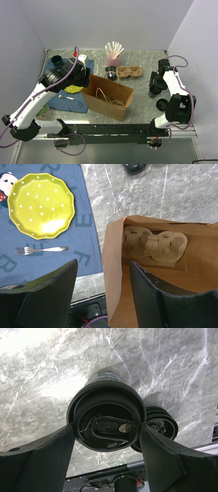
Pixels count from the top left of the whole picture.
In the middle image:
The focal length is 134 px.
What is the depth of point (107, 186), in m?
0.429
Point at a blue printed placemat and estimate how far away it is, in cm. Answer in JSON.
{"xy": [85, 232], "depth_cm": 43.3}
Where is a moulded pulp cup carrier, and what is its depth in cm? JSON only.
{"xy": [155, 244], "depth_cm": 41.0}
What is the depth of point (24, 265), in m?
0.428
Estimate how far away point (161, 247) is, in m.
0.422
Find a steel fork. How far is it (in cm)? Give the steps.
Position in the image: (41, 250)
Edges: (13, 251), (67, 250)
Apparent size = √((67 − 13)² + (251 − 250)²) = 54 px
Real size ≈ 17.0 cm
Depth = focal length × real size ÷ apparent size = 134 × 17.0 ÷ 54 = 42.2 cm
